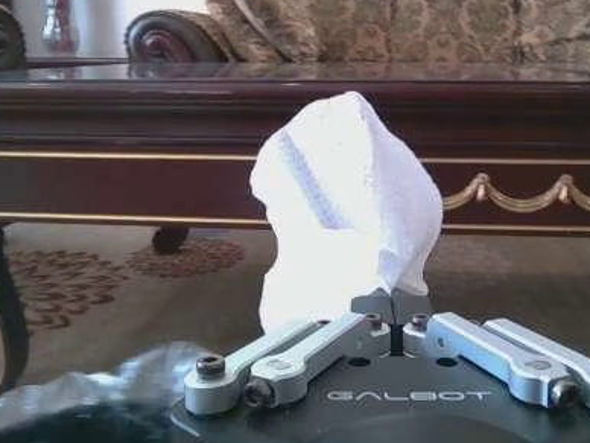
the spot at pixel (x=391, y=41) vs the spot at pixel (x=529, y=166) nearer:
spot at pixel (x=529, y=166)
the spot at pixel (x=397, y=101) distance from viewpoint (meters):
0.74
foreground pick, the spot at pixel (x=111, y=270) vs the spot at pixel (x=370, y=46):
spot at pixel (x=111, y=270)
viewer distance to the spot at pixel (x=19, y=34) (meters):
1.74
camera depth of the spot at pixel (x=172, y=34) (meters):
1.98
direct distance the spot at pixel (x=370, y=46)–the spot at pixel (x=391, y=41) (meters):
0.09
